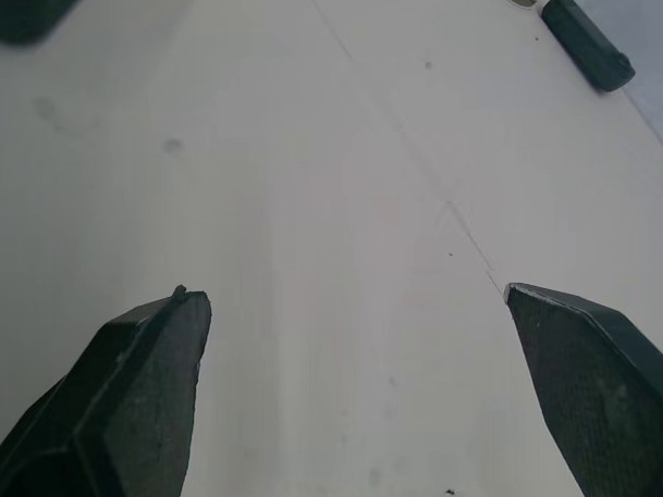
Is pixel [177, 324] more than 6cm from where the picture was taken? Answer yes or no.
yes
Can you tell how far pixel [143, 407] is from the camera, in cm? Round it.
6cm
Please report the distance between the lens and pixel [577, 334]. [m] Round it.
0.07m
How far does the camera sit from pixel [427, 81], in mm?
298mm
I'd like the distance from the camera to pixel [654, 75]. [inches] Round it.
19in
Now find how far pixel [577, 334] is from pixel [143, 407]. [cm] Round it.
7cm
